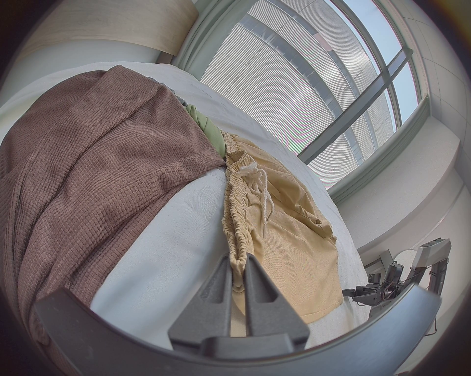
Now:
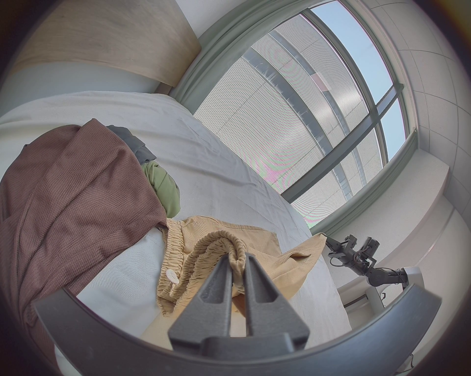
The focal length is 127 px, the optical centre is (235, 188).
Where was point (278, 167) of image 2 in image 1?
[289, 131]
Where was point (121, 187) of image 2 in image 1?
[168, 121]
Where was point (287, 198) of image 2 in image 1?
[302, 160]
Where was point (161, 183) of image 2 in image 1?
[206, 124]
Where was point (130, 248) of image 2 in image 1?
[193, 183]
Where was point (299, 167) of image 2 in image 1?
[310, 130]
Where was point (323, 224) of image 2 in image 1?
[336, 188]
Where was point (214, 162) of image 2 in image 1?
[233, 123]
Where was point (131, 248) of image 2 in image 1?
[194, 182]
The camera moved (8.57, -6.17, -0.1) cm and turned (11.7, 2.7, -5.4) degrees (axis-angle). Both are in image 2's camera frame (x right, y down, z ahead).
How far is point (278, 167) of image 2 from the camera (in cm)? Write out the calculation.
Match in image 1: (289, 131)
Lens distortion: too large to triangulate
Estimated depth ≈ 133.2 cm
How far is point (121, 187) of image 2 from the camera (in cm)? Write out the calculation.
Match in image 1: (168, 121)
Lens distortion: too large to triangulate
Estimated depth ≈ 14.9 cm
